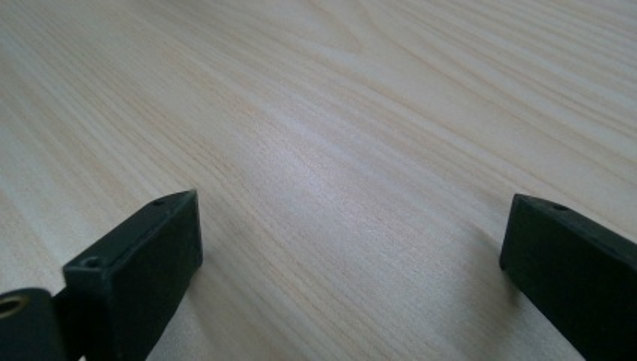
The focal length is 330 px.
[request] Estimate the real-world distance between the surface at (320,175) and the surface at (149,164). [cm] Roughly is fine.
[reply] 6 cm.
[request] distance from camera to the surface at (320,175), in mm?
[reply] 112 mm.
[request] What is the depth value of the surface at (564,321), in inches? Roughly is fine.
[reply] 3 in.
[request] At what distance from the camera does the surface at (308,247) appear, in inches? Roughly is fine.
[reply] 4 in.
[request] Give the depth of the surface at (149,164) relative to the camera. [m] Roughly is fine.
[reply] 0.12 m.
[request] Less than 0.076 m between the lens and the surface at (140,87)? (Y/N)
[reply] N.
